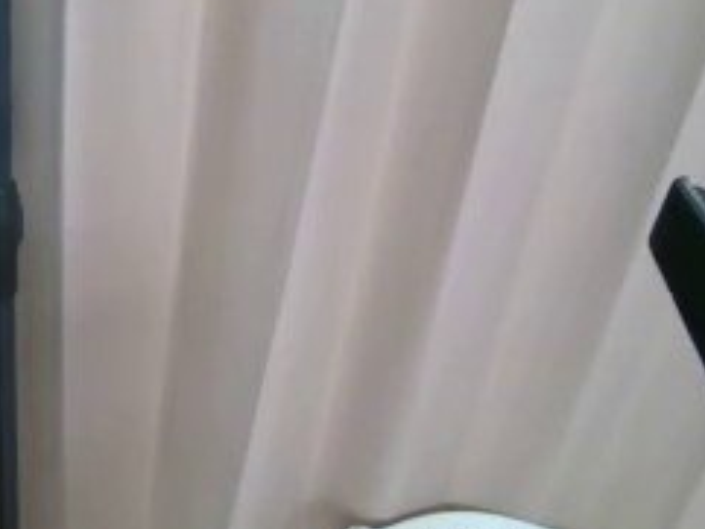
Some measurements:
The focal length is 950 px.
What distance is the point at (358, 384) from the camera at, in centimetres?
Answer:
around 106.1 cm
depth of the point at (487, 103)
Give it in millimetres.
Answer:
around 872 mm
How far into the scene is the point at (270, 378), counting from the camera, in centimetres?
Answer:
around 103.8 cm
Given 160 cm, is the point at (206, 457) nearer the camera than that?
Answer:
yep
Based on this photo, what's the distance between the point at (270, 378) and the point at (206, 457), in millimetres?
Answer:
around 150 mm
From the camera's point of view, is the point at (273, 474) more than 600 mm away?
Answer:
yep
